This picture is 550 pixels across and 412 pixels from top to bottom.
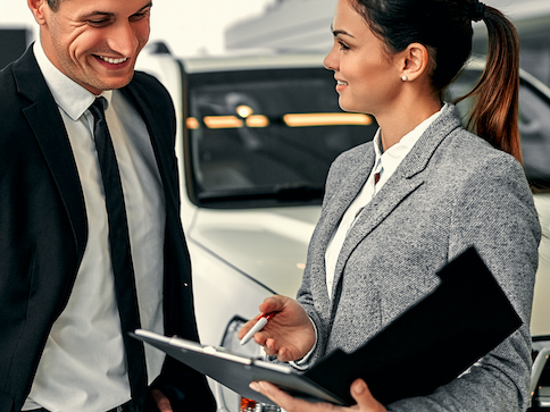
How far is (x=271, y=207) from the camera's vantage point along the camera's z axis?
8.33ft

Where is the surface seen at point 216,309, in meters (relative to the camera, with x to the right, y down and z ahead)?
(-0.15, 0.26, 1.95)

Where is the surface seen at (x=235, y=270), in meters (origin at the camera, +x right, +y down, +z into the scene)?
(-0.10, 0.16, 1.96)

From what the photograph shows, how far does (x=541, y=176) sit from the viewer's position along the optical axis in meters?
2.78

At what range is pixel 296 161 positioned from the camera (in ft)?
9.16

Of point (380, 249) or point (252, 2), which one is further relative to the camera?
point (252, 2)

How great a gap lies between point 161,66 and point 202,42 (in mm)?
15051

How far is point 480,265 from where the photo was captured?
858 mm

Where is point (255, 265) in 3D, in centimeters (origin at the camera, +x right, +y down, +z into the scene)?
(-5, 15, 194)

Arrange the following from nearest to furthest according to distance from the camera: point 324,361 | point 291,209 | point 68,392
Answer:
point 324,361
point 68,392
point 291,209

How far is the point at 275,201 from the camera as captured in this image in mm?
2593

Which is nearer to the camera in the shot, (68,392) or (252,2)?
(68,392)

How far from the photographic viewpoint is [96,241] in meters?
1.23

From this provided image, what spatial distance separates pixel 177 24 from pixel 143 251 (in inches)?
654

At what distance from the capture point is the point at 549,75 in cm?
1168

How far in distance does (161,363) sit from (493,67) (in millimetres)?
763

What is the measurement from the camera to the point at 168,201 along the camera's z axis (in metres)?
1.37

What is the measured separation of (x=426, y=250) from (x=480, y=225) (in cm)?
8

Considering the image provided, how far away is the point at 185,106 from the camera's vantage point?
276cm

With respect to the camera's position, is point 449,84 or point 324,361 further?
point 449,84

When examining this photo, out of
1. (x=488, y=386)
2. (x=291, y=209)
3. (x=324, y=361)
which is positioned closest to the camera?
(x=324, y=361)

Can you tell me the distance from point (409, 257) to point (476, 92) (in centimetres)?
33

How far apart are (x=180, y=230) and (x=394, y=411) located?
0.56 metres
